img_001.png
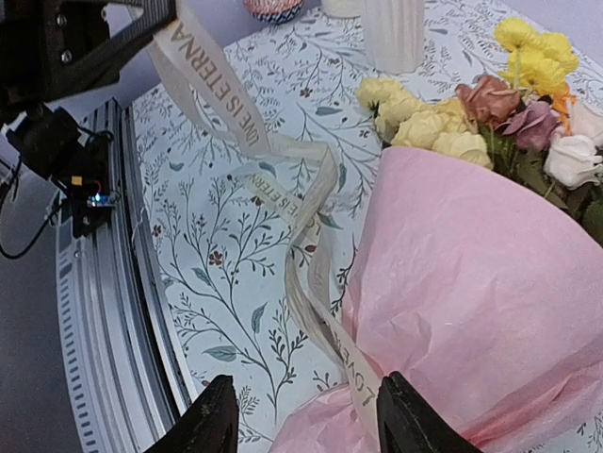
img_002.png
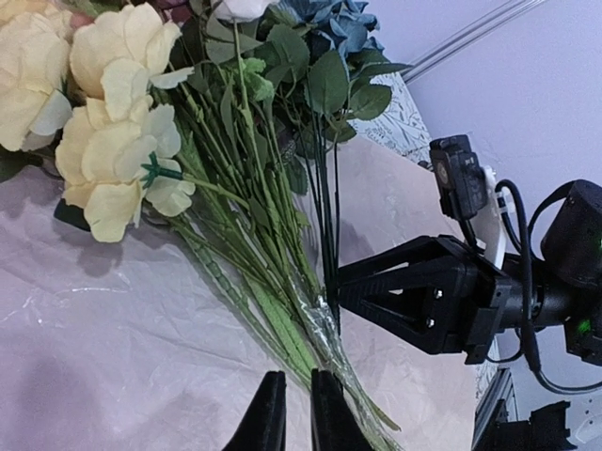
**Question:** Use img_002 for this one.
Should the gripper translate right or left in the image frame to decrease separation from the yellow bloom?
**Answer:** left

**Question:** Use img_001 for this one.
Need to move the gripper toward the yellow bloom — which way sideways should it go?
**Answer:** right

